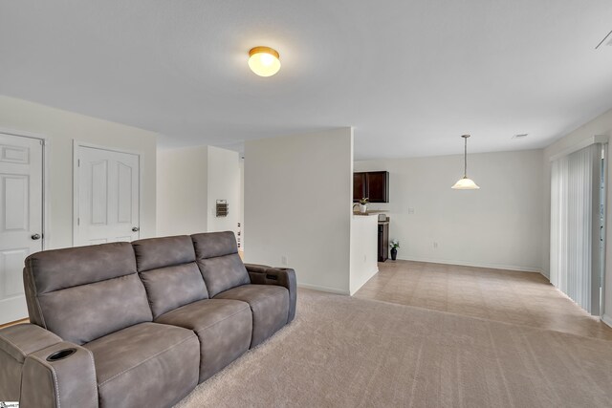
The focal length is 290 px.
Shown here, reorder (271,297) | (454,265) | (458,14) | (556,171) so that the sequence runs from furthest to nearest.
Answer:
1. (454,265)
2. (556,171)
3. (271,297)
4. (458,14)

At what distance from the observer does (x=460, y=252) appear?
6.29 m

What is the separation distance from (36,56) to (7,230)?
6.51ft

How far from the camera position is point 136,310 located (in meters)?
2.11

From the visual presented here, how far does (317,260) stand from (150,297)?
2541mm

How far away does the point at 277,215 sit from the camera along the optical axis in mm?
4719

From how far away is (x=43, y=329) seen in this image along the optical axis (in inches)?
65.1

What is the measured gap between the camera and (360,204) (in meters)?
5.16

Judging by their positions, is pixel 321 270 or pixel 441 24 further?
pixel 321 270

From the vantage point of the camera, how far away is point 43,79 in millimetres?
2617

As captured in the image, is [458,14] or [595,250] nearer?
[458,14]

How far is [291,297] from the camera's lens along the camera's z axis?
3.05 meters

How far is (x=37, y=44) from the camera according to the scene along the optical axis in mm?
2027

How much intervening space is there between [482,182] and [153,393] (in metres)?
6.53

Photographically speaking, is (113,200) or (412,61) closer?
(412,61)

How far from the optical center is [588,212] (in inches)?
140

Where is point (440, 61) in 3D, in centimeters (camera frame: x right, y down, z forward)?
(103, -109, 221)

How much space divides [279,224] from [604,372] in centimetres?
382

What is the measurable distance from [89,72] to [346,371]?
3.24m

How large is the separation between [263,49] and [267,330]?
2325 millimetres

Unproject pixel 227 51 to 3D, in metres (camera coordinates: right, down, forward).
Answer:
(-0.57, -1.10, 2.08)

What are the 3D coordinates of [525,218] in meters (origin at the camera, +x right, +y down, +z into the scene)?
(4.36, 0.28, 5.73)

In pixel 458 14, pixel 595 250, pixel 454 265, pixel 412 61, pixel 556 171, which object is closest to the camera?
pixel 458 14
